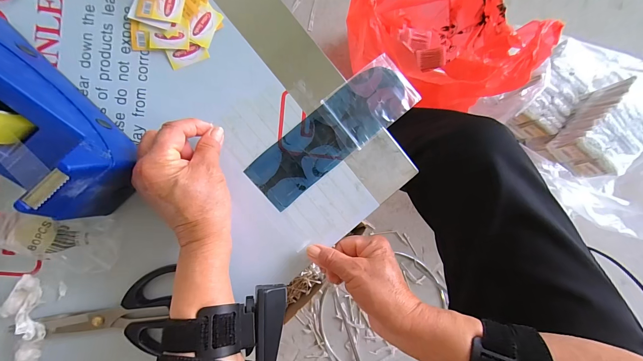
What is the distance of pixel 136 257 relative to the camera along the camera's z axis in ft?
0.971

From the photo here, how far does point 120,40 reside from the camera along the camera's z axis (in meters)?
0.288

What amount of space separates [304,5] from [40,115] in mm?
705

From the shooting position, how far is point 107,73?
0.287 metres

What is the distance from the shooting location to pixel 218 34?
0.293 meters

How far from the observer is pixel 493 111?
578 mm

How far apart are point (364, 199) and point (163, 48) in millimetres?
263

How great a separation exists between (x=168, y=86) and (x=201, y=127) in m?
0.069

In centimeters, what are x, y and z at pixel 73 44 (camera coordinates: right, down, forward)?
(-24.9, -13.7, 28.3)

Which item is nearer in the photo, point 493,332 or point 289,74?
point 493,332

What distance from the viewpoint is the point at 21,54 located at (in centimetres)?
24.4

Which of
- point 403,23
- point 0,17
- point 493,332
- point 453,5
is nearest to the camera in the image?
point 493,332

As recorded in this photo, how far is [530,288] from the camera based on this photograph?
258 mm

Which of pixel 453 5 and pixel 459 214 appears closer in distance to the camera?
pixel 459 214

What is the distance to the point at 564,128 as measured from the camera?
0.656 meters

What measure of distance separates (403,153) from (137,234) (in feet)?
0.974

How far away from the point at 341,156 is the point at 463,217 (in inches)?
5.76

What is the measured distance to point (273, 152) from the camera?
30.3cm

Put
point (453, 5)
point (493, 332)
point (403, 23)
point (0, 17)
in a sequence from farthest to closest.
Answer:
point (403, 23)
point (453, 5)
point (0, 17)
point (493, 332)

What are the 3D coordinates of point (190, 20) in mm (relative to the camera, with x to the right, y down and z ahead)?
(-134, -164, 288)

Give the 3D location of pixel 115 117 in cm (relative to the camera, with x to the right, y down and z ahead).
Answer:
(-21.0, -6.4, 28.8)

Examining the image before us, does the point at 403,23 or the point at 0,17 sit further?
the point at 403,23

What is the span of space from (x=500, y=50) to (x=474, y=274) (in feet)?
1.630
